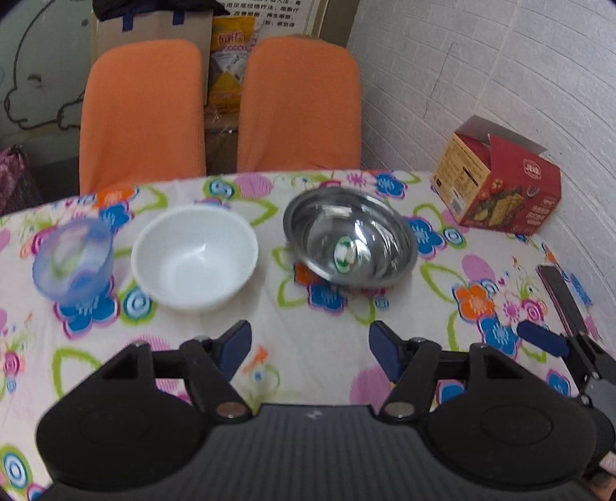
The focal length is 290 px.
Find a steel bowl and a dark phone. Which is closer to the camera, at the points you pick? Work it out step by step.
Steel bowl: at (349, 237), depth ≈ 32.8 cm
Dark phone: at (550, 275), depth ≈ 38.9 cm
Comparison: 32.8 < 38.9
Answer: steel bowl
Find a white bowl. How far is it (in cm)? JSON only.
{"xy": [191, 259], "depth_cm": 28.0}
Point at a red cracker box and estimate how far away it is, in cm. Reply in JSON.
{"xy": [492, 180], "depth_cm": 35.6}
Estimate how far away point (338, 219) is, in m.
0.324
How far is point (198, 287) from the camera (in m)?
0.262
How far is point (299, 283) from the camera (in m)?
0.292
